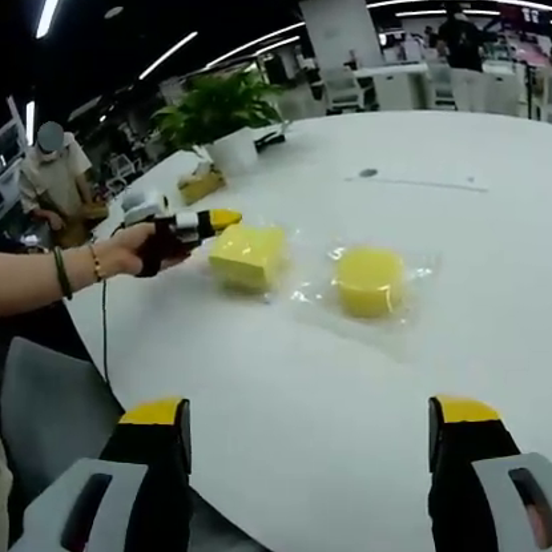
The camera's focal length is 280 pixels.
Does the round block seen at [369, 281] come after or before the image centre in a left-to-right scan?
After.

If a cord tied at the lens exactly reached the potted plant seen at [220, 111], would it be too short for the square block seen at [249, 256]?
No.

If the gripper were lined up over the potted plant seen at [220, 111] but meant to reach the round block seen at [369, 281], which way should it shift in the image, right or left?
Right.

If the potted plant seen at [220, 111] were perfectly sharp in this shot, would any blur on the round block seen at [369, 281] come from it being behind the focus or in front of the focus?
In front of the focus.

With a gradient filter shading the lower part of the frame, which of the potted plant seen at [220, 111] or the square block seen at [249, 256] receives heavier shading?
The square block.

